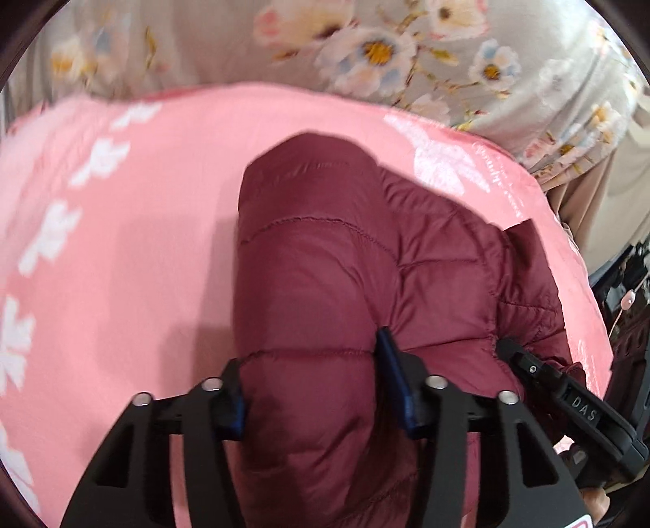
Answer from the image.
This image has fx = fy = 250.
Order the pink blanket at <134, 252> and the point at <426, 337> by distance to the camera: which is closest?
The point at <426, 337>

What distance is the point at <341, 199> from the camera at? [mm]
121 millimeters

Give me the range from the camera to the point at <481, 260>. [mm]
152 millimeters

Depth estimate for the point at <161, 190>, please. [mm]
242 millimeters

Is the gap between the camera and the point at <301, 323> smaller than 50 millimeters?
No

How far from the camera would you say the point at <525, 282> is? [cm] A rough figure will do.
14 centimeters

